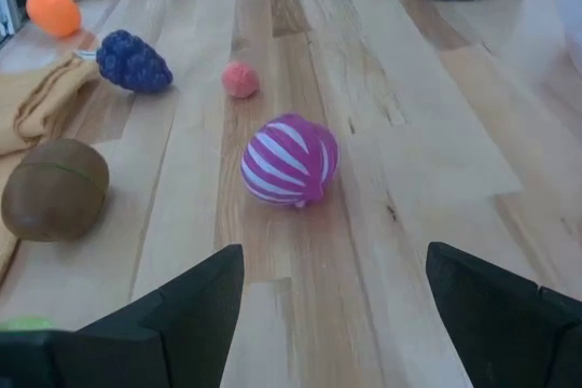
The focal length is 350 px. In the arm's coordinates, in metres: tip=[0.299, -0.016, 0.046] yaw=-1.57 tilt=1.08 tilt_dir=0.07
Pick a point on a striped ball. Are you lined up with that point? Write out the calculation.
Striped ball: pixel (288, 162)
Spot straight below the gripper: (346, 330)
Offset right in the image ≈ -0.021 m
Offset up in the image ≈ 0.069 m
Image right, in the arm's axes = (cos(yaw), sin(yaw)) = (cos(-1.57), sin(-1.57)) = (0.001, -1.000)
Image up, in the arm's axes = (-sin(yaw), cos(yaw)) = (1.000, 0.001)
Move = offset right * image right + offset up * image up = -0.021 * (0.001, -1.000) + 0.069 * (1.000, 0.001) = (0.069, 0.021) m
New position = tip + move = (0.299, -0.016) + (0.069, 0.021) = (0.368, 0.005) m
Length of the move = sqrt(0.069^2 + 0.021^2) = 0.072 m
Lined up (within 0.02 m)? 0.072 >= 0.02, so no
